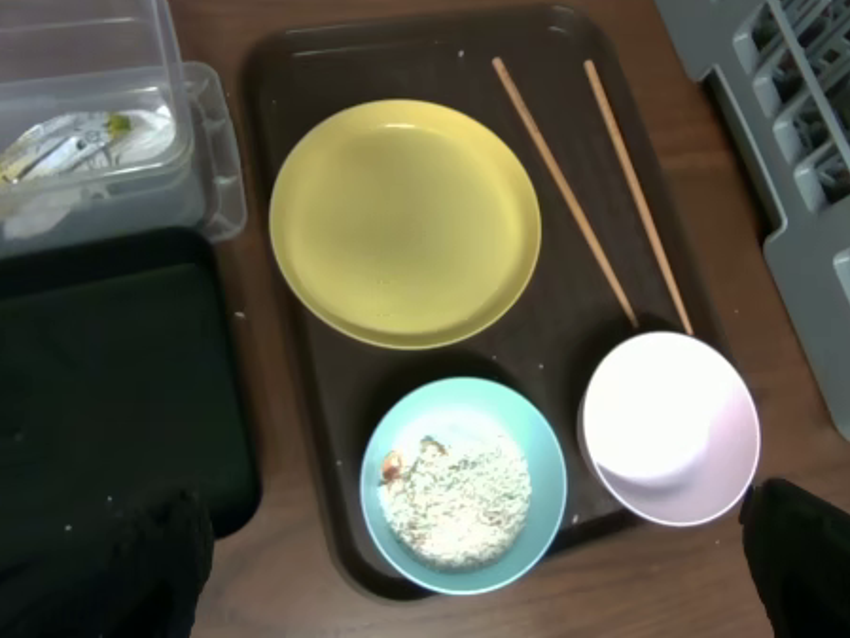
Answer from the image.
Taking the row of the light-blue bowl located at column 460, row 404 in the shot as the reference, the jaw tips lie below it.
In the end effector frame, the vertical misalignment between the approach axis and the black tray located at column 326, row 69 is 2.4 centimeters up.
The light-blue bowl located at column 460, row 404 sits 29.6 centimeters from the gripper's fingertips.
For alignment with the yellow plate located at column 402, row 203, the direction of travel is left.
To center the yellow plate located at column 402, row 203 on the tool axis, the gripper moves 5.0 centimeters left and 6.0 centimeters down.
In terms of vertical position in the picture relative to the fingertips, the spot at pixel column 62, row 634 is further down.
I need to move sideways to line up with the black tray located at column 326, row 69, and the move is 11.1 centimeters left.
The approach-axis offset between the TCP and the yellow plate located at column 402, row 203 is 35.6 centimeters.
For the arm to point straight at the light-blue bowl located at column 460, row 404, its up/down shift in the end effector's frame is 15.9 centimeters down.
